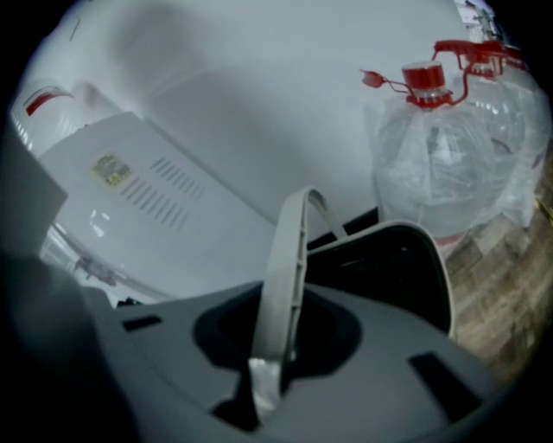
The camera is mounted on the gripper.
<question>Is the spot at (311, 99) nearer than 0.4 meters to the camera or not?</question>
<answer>yes</answer>
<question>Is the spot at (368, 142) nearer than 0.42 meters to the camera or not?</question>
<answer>yes</answer>
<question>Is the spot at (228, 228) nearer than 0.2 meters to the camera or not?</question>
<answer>no</answer>
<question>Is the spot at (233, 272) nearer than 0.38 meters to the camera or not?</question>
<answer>yes</answer>
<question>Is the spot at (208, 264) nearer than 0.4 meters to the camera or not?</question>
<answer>yes</answer>
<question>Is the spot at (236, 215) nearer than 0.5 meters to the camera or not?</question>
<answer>yes</answer>
